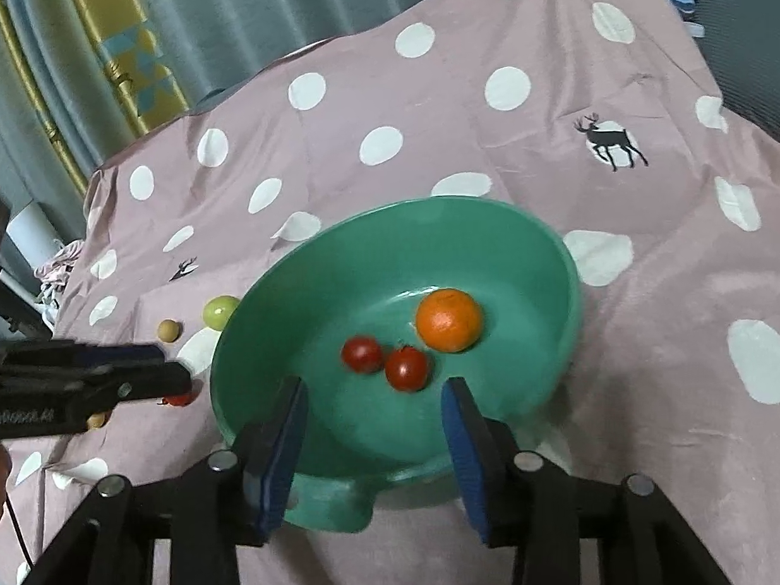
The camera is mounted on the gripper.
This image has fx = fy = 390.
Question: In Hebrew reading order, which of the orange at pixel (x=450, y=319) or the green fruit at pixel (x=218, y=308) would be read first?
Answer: the orange

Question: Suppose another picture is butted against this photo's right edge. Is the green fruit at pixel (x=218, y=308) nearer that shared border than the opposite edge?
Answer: no

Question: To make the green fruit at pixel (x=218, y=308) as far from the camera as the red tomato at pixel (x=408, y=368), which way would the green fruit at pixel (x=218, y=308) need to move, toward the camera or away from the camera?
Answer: toward the camera

